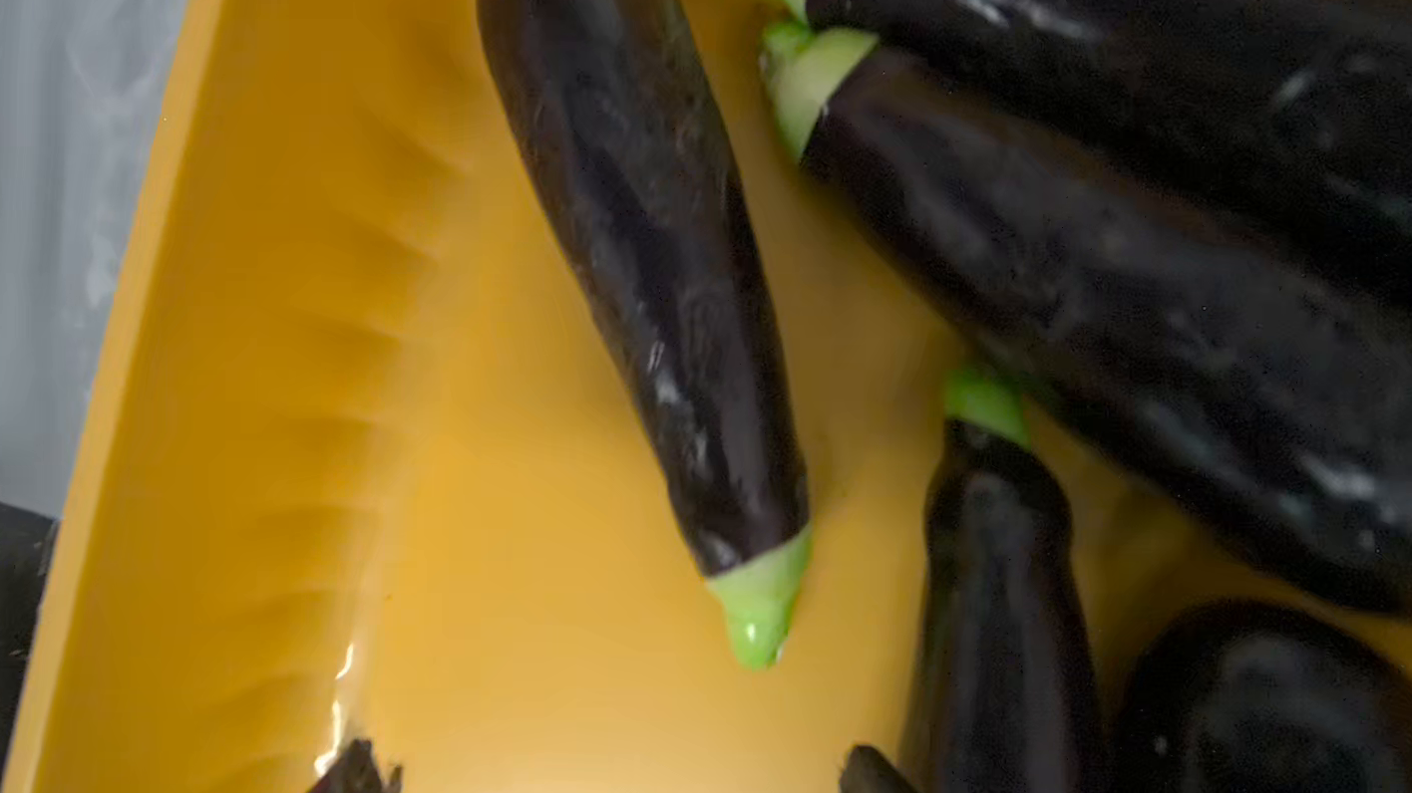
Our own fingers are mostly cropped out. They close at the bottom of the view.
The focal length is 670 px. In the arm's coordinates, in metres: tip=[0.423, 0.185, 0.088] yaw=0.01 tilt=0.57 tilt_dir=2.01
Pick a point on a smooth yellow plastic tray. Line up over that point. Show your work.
Smooth yellow plastic tray: pixel (371, 536)
Going straight down, the gripper lands at: (686, 647)
Gap right in the picture: about -0.082 m
Gap up in the picture: about 0.022 m
Picture right, in the arm's axes = (cos(yaw), sin(yaw)) = (cos(0.01), sin(0.01)) = (1.000, 0.010)
Picture up, in the arm's axes = (-sin(yaw), cos(yaw)) = (-0.010, 1.000)
Move = gap right * picture right + gap up * picture up = -0.082 * (1.000, 0.010) + 0.022 * (-0.010, 1.000) = (-0.082, 0.021) m
New position = tip + move = (0.423, 0.185) + (-0.082, 0.021) = (0.341, 0.206) m
Distance to move = sqrt((-0.082)^2 + 0.021^2) = 0.085 m
Lined up before the move (within 0.02 m)? 0.085 >= 0.02, so no
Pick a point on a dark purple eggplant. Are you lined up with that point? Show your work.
Dark purple eggplant: pixel (616, 126)
Going straight down, the gripper lands at: (686, 647)
Gap right in the picture: about -0.006 m
Gap up in the picture: about 0.097 m
Picture right, in the arm's axes = (cos(yaw), sin(yaw)) = (cos(0.01), sin(0.01)) = (1.000, 0.010)
Picture up, in the arm's axes = (-sin(yaw), cos(yaw)) = (-0.010, 1.000)
Move = gap right * picture right + gap up * picture up = -0.006 * (1.000, 0.010) + 0.097 * (-0.010, 1.000) = (-0.007, 0.097) m
New position = tip + move = (0.423, 0.185) + (-0.007, 0.097) = (0.416, 0.282) m
Distance to move = sqrt((-0.007)^2 + 0.097^2) = 0.097 m
Lined up (within 0.02 m)? 0.097 >= 0.02, so no
